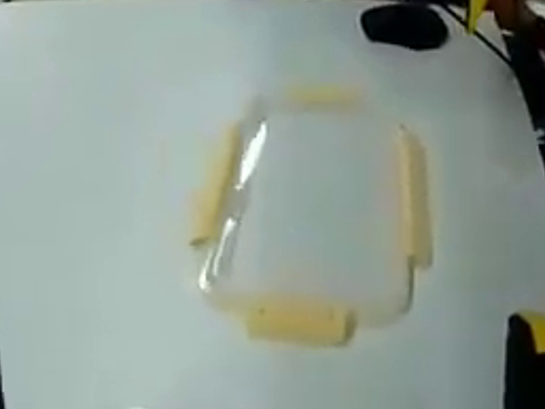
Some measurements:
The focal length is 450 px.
Q1. Tell me the distance between pixel (1, 155) and pixel (9, 43).
A: 30.7 in B: 54.0 in C: 9.9 in D: 17.5 in
A1. C: 9.9 in

Q2. Tell me the distance between pixel (367, 212) and pixel (437, 329).
A: 2.5 in B: 4.0 in
A2. B: 4.0 in

Q3. Tell me the distance between pixel (399, 285) and pixel (66, 77).
A: 10.5 in B: 6.7 in C: 16.4 in
A3. C: 16.4 in

